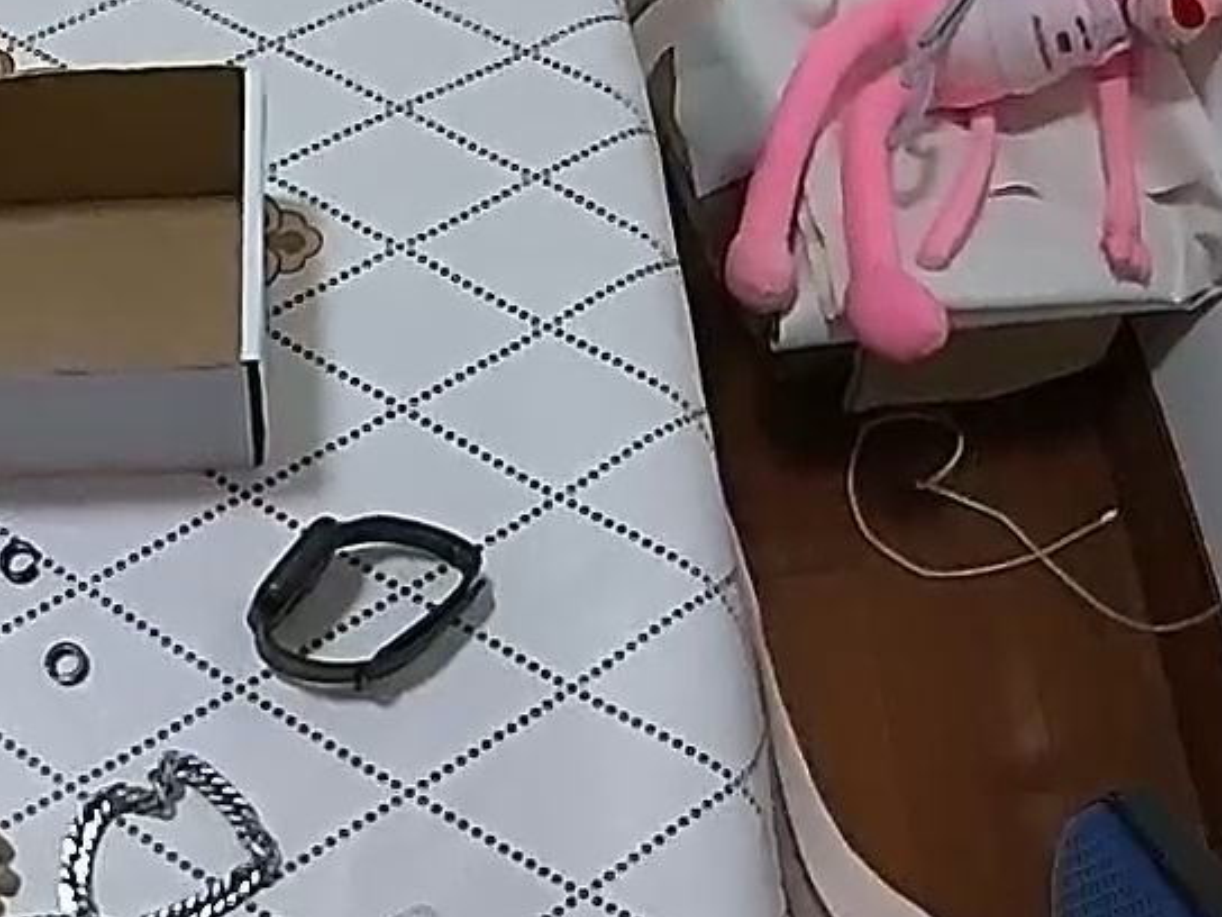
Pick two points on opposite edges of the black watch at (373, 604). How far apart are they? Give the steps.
Physical size: about 7.5 cm
Edge pixels: (250, 604), (479, 604)
Apparent size = 479 - 250 = 229 px
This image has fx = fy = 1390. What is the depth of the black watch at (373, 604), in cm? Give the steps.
Distance = focal length * physical size / apparent size = 1390 * 7.5 / 229 = 45.5 cm
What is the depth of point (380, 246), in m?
0.523
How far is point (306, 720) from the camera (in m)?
0.434
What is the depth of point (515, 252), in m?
0.527
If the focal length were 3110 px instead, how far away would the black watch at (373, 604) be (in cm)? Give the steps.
Distance = focal length * physical size / apparent size = 3110 * 7.5 / 229 = 101.9 cm
